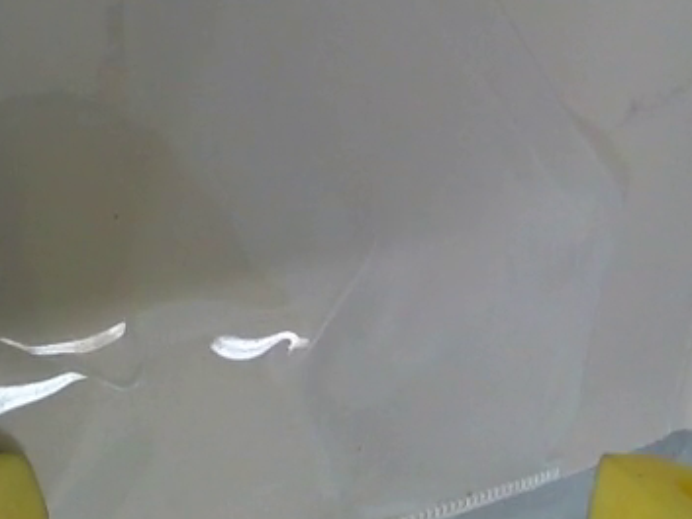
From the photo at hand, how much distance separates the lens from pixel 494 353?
141 millimetres

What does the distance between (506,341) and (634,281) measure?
3.7cm

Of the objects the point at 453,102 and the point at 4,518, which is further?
the point at 453,102

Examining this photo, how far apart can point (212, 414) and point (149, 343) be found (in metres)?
0.016

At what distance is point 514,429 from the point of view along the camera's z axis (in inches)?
6.04

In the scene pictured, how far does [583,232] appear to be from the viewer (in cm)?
14.6

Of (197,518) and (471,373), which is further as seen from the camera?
(471,373)

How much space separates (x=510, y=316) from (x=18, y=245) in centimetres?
8.8

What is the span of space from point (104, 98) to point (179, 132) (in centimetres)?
1.0

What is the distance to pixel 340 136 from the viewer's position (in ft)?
0.343

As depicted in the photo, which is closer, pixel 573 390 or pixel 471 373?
pixel 471 373

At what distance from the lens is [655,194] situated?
15.7cm

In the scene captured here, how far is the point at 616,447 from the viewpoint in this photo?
0.183 meters

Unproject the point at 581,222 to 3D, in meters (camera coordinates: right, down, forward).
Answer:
(0.043, -0.007, 0.144)

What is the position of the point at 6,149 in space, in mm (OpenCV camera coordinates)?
(-36, -12, 79)

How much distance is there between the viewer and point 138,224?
9.1 cm

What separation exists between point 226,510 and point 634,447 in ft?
0.375

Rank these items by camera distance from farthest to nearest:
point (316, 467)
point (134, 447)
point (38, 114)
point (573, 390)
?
point (573, 390)
point (316, 467)
point (134, 447)
point (38, 114)

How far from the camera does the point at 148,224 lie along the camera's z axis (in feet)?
0.301

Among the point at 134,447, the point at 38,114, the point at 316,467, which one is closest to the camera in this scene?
the point at 38,114

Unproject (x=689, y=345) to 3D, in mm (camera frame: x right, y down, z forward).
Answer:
(80, 20, 186)

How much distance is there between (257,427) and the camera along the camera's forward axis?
0.113m
